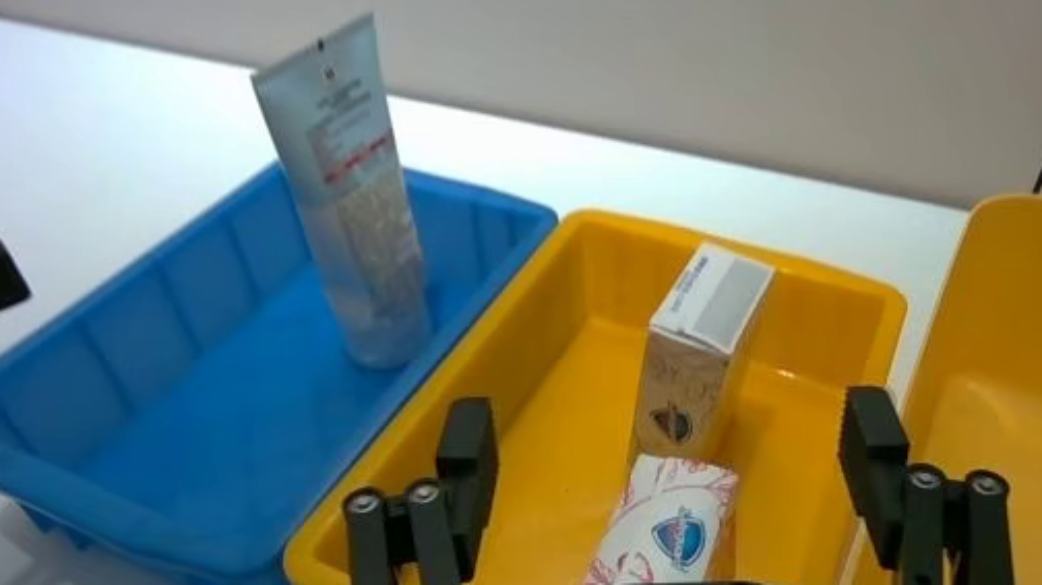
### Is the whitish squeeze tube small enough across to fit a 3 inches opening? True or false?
true

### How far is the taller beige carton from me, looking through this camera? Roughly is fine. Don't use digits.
thirteen inches

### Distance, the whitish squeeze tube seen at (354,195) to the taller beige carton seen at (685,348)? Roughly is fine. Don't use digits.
six inches

